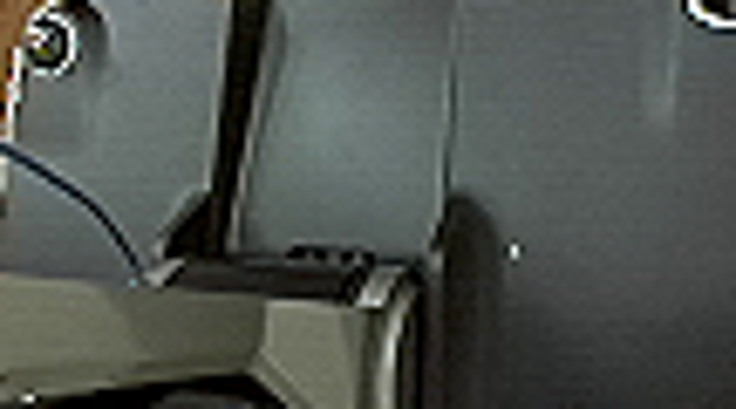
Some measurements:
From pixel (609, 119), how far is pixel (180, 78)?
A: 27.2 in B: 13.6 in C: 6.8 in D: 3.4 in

B

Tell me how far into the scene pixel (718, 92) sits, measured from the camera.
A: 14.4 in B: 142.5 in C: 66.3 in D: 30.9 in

A

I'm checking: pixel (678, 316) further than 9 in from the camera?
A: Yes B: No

A

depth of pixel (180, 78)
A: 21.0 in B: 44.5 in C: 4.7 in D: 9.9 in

A

